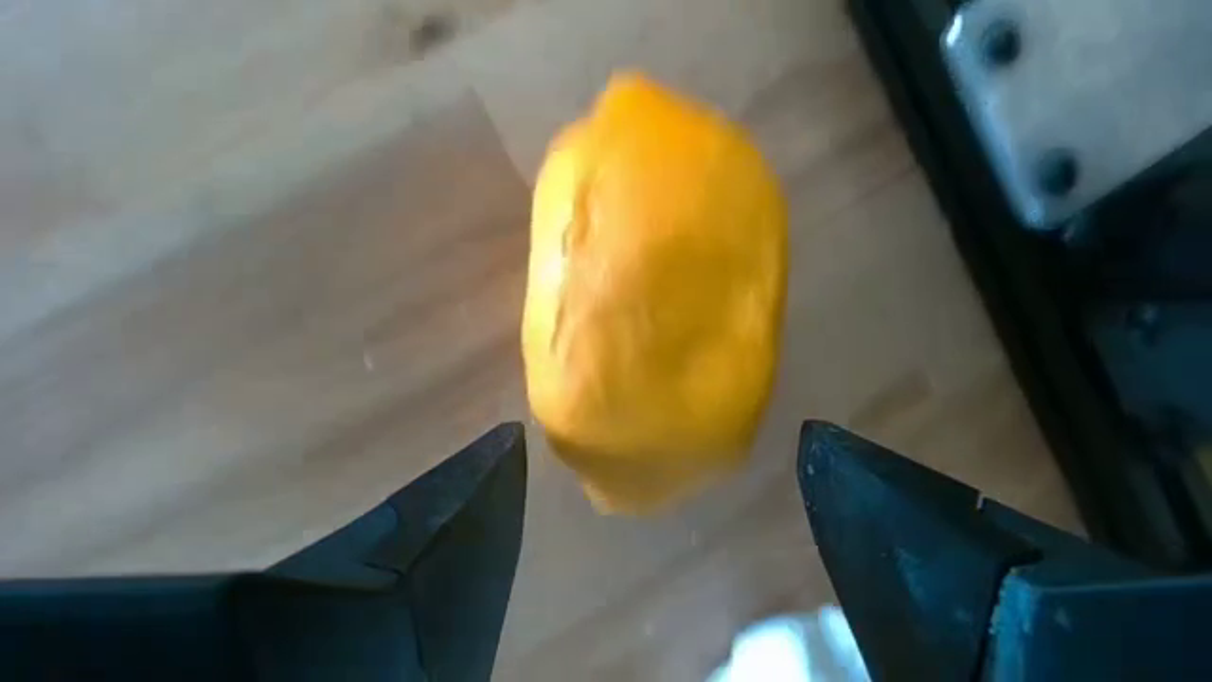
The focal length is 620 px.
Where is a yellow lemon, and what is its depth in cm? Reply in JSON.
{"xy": [658, 218], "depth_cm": 10.1}
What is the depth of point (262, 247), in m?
0.13
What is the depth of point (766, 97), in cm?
14.2
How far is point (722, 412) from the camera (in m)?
0.10
